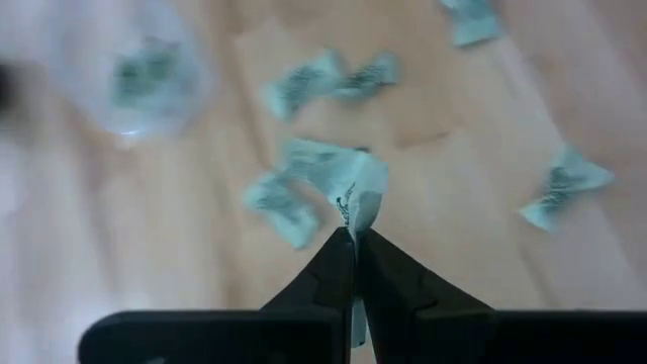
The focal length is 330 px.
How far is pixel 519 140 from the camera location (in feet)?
0.638

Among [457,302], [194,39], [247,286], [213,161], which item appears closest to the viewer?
[457,302]

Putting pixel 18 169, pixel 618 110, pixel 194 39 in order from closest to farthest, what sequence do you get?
pixel 618 110 < pixel 194 39 < pixel 18 169

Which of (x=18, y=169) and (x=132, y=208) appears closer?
(x=132, y=208)

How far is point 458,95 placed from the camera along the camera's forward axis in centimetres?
20.8

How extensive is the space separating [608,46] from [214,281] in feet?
0.966

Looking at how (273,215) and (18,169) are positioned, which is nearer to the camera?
(273,215)

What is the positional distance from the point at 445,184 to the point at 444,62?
81 mm

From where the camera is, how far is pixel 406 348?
0.199ft

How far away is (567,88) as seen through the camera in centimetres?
19.0

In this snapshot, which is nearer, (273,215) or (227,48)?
(273,215)

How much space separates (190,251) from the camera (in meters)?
0.253

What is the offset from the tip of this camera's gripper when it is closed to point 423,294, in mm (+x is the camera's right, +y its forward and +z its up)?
(9, -46, -2)

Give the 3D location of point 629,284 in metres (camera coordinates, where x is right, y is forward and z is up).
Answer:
(0.159, 0.170, -0.052)

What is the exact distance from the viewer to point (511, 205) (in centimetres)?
19.1

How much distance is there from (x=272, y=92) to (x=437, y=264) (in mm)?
165

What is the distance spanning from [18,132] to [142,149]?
16.4 cm

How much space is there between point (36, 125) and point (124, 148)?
12.1cm

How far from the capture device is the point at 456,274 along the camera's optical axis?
0.642 ft

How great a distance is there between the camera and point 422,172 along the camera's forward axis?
8.22 inches

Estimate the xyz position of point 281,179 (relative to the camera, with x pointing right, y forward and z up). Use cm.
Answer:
(-3.2, 23.4, 0.4)

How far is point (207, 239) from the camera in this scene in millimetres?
250

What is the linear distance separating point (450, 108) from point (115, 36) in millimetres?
309

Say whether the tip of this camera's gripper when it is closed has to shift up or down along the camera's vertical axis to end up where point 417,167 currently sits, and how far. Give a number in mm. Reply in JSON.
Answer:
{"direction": "up", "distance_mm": 30}

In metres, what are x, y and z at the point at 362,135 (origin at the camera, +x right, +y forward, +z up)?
(0.025, 0.223, 0.033)

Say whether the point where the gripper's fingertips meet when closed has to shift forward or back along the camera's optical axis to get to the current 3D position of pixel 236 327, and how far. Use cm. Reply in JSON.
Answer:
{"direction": "back", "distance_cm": 7.5}

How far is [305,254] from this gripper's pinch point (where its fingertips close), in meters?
0.122
